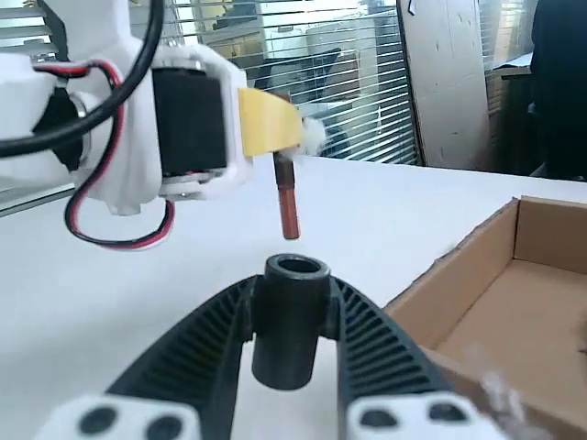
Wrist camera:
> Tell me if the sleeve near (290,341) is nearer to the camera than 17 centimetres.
yep
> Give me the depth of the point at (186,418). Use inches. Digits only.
2.8
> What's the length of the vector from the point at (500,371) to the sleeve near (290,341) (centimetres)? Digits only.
12.3
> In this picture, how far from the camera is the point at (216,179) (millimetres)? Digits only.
128
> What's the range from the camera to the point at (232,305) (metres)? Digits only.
0.110
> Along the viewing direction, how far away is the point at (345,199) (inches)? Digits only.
16.2
